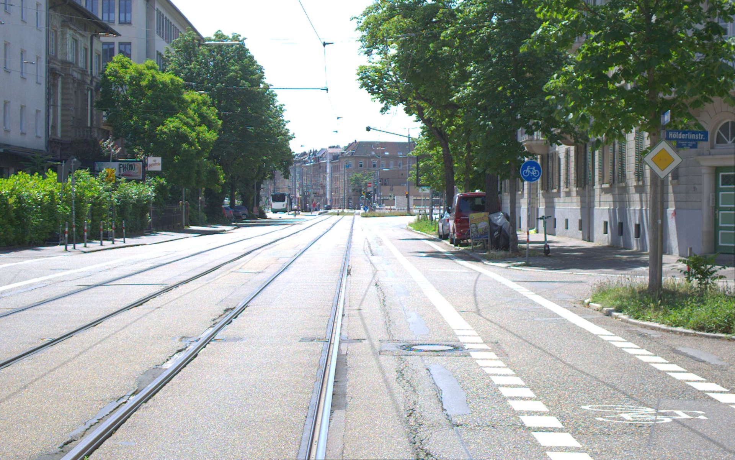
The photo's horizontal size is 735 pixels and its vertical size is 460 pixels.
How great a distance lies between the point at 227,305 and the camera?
63.8 ft

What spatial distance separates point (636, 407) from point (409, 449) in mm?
2552

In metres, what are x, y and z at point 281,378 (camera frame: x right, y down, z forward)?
(-0.75, 1.36, 11.69)

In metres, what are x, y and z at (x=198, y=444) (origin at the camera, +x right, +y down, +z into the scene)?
(-1.09, 1.42, 8.58)

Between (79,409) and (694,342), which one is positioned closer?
(79,409)

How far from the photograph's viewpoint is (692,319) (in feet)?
55.9

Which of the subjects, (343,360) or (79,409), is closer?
(79,409)

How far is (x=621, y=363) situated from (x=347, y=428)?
4968 millimetres

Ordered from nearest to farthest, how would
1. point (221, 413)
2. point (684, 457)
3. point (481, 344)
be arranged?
point (684, 457) → point (221, 413) → point (481, 344)

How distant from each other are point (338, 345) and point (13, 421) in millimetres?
5764

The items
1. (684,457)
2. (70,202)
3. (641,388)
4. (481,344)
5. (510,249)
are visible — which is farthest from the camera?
(70,202)

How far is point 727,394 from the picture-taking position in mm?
11139

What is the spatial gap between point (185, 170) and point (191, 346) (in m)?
64.0

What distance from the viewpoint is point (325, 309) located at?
19056 millimetres

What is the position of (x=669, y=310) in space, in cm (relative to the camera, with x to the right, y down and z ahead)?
(418, 116, 1804)

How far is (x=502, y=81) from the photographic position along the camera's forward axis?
132 feet

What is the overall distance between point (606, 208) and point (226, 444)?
40.1 m

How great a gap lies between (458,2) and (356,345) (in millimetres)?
28890

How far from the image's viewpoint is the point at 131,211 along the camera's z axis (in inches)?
2466

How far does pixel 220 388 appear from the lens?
1105cm

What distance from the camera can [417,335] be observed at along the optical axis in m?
15.4

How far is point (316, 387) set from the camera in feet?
36.5

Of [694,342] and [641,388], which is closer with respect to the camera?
[641,388]
